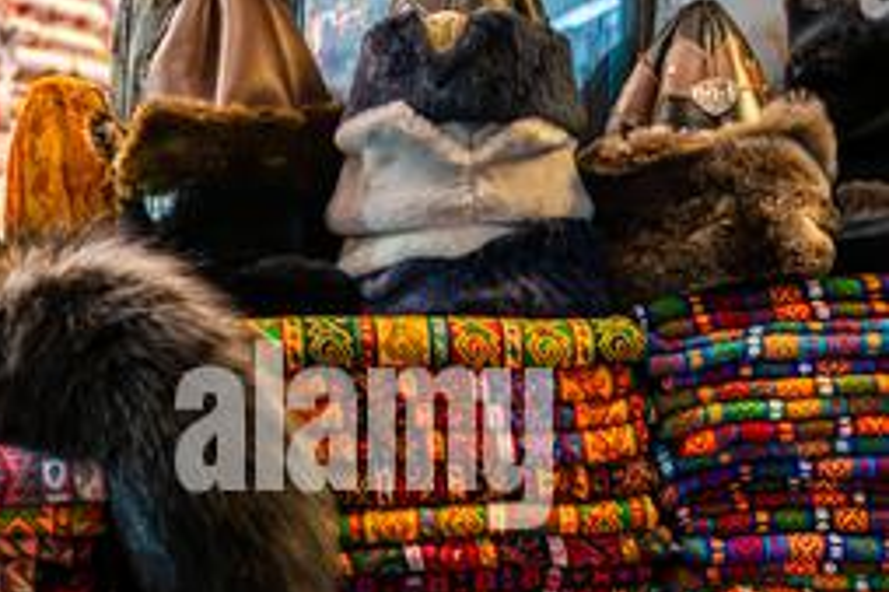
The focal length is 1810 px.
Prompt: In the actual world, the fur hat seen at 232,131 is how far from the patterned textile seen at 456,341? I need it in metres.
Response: 0.33 meters.

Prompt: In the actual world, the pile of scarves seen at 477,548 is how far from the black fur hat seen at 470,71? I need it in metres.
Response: 0.47 meters.

